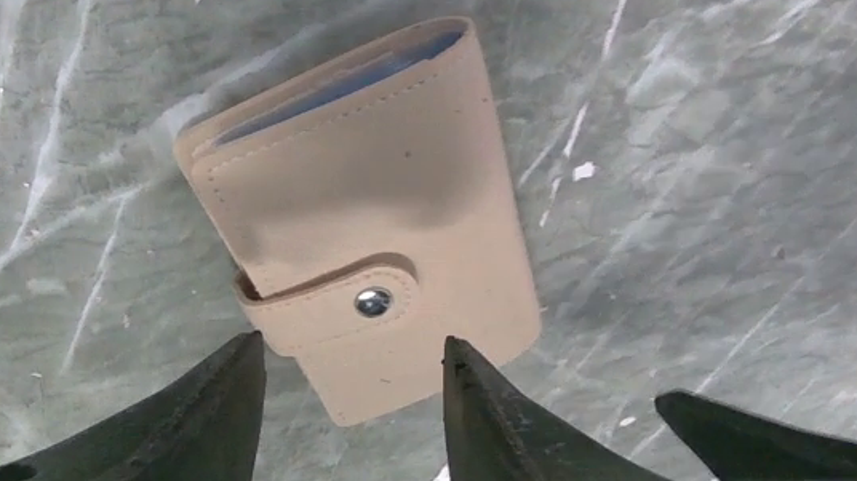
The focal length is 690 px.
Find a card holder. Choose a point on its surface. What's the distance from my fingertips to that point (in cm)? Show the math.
Where the fingertips would meet: pixel (351, 349), depth ≈ 14.9 cm
Card holder: pixel (346, 171), depth ≈ 16.1 cm
Ahead = object depth - fingertip depth = 16.1 - 14.9 = 1.2 cm
Right of the fingertips ≈ -0.2 cm
Down from the fingertips ≈ -4.0 cm
Distance = √(ahead² + right² + down²) = √(1.2² + (-0.2)² + (-4.0)²) = 4.2 cm
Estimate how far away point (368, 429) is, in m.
0.251
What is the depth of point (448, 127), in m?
0.162
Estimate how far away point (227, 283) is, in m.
0.195
